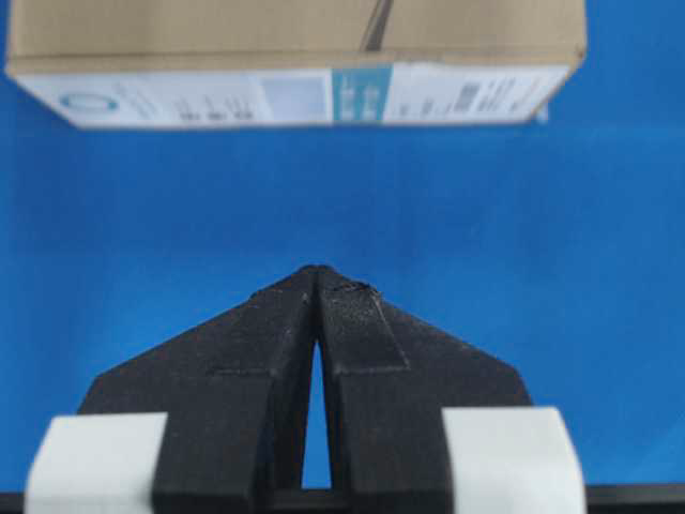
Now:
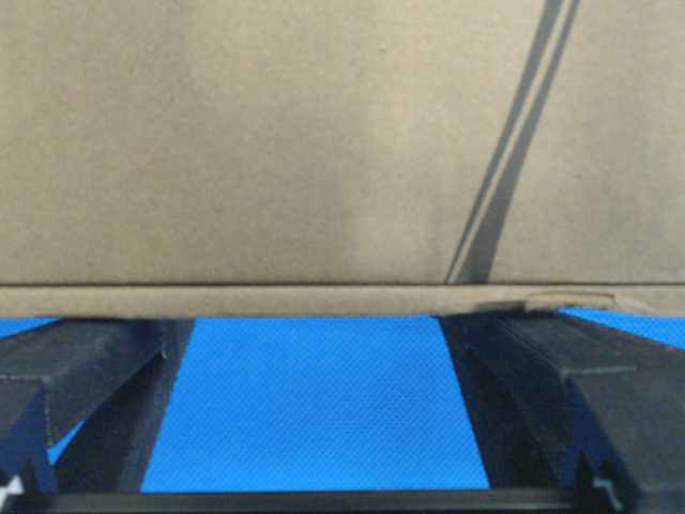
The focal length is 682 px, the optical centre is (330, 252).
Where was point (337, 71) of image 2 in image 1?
out of view
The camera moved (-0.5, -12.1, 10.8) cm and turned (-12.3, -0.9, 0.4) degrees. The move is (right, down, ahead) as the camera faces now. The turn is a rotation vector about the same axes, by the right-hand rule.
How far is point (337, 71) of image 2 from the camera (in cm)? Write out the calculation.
Same point in image 1: out of view, so can't triangulate
Depth: about 10.9 cm
